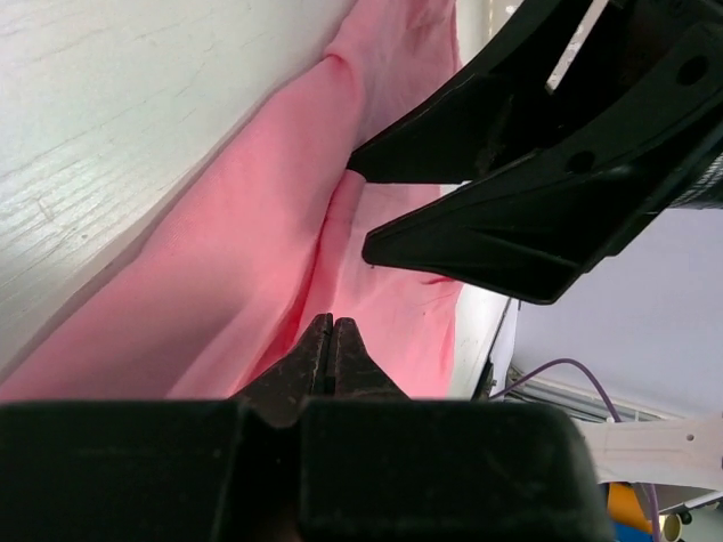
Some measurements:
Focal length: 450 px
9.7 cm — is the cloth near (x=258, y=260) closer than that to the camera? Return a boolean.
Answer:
false
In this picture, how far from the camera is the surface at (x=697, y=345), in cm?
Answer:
Estimated at 73.1 cm.
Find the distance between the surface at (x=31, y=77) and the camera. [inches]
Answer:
Approximately 3.6 in.
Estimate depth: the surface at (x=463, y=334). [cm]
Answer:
Roughly 49.5 cm from the viewpoint.
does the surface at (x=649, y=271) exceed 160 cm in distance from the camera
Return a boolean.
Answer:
false
